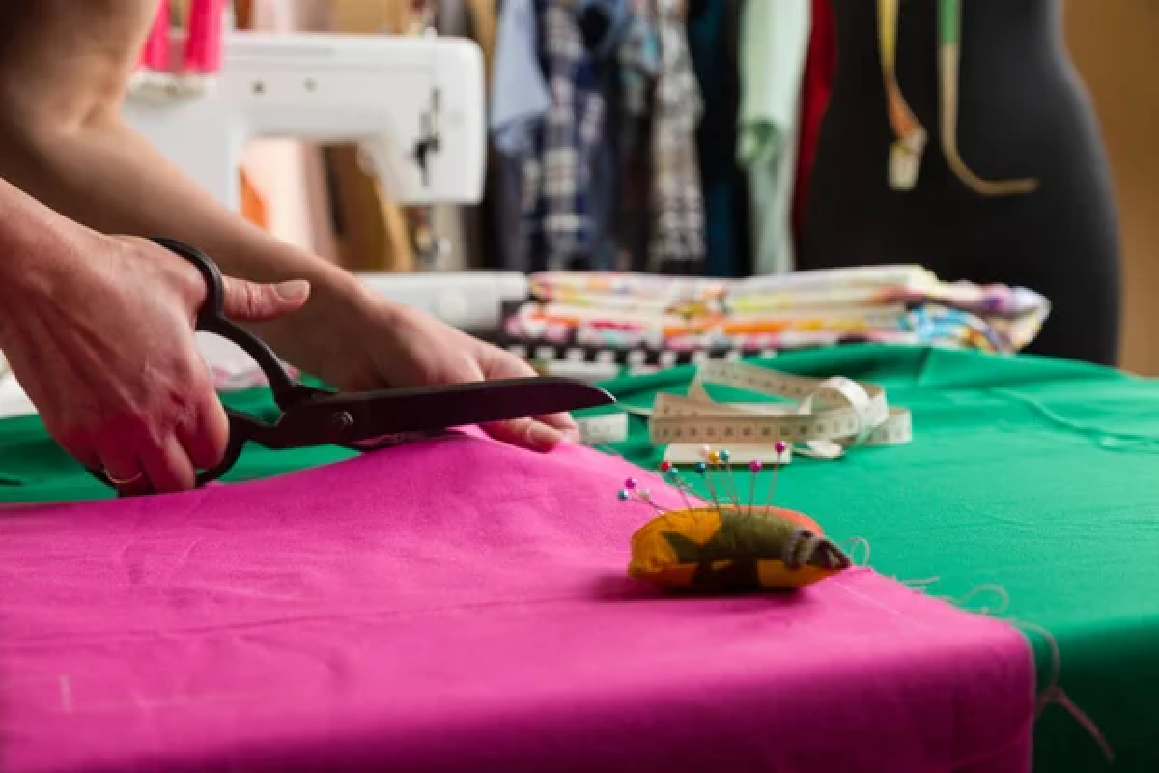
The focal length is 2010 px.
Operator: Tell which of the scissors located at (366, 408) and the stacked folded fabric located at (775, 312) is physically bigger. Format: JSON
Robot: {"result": "stacked folded fabric"}
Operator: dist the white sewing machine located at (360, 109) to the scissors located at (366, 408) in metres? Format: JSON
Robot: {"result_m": 0.64}
